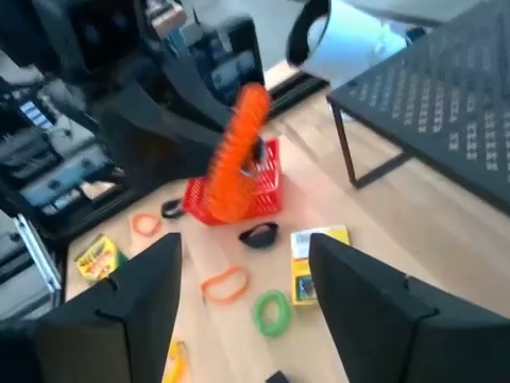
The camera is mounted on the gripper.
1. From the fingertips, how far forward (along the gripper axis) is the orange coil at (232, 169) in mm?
42 millimetres
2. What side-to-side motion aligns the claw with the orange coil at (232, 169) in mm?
5 millimetres to the left
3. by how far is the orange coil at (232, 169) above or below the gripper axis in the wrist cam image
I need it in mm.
13 millimetres up
